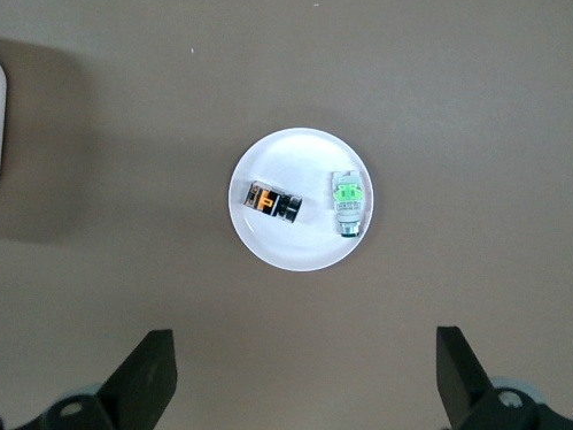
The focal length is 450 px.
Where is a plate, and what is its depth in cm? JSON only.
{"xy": [294, 160], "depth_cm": 57.0}
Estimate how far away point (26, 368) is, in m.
0.602
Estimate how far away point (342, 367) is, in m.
0.605
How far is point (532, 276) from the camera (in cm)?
59.2
